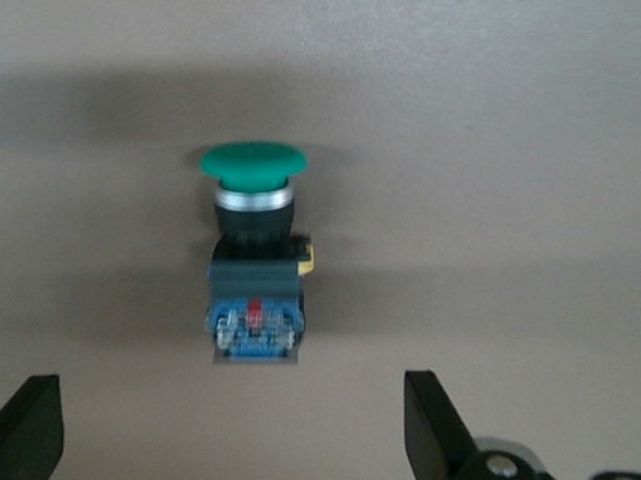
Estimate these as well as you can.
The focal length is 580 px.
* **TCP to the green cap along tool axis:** 4cm
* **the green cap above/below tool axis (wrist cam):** 6cm up
